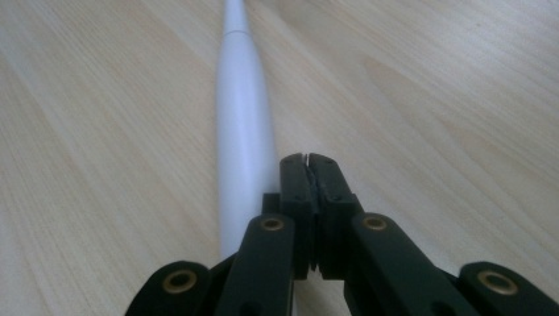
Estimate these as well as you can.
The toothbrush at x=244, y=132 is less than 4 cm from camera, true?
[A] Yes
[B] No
B
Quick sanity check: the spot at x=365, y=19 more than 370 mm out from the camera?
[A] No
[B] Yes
A
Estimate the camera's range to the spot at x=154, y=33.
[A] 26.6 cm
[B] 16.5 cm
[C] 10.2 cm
B
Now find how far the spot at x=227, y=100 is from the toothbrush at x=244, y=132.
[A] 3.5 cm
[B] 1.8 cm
A
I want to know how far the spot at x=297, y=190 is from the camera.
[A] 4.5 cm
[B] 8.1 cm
B
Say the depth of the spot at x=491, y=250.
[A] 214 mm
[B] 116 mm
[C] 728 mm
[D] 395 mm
B
